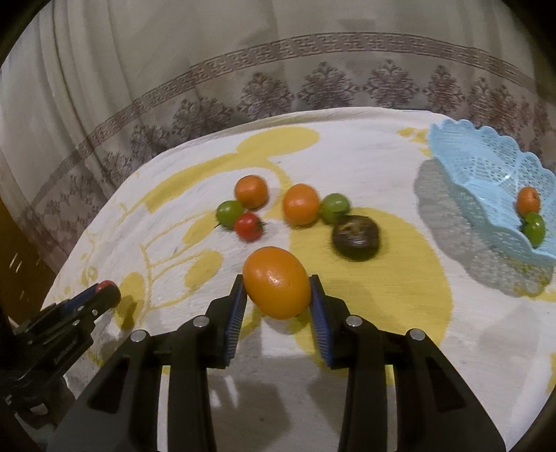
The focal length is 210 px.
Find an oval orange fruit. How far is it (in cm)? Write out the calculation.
Location: (277, 283)
Edges: (254, 251), (299, 313)
Apparent size = sqrt((299 - 254)**2 + (313 - 251)**2) = 77 px
Physical size ~ 4.1 cm
Depth = focal length * physical size / apparent size = 210 * 4.1 / 77 = 11.2 cm
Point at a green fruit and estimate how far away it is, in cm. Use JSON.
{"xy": [334, 206], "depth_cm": 18.1}
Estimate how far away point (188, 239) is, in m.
0.234
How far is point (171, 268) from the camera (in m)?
0.207
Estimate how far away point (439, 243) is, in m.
0.142
